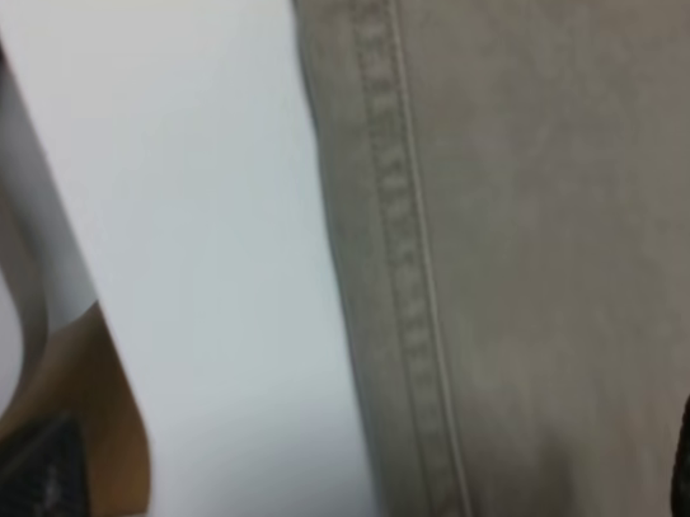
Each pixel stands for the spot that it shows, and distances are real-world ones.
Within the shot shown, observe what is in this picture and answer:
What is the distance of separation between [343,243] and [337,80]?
0.107 feet

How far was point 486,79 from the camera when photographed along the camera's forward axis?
0.503ft

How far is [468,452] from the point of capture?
0.167 m

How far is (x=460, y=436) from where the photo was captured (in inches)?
6.54

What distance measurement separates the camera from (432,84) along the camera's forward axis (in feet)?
0.500

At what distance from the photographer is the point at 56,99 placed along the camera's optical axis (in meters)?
0.154

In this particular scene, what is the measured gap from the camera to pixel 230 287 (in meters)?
0.165

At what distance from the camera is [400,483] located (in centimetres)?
16.8

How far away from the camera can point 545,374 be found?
16.6 cm

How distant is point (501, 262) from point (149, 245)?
0.241 feet

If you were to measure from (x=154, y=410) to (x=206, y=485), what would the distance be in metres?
0.022

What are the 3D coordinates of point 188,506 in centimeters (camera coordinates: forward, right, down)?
(17.8, -3.6, 5.6)

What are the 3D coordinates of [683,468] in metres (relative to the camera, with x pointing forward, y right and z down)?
(0.113, 0.049, 0.030)

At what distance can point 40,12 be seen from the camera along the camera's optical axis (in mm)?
150

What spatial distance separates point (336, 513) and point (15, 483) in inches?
3.90

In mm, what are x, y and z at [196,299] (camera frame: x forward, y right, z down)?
(165, -32, 9)

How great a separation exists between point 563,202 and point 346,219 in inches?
1.78

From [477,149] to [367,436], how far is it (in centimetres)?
6.8
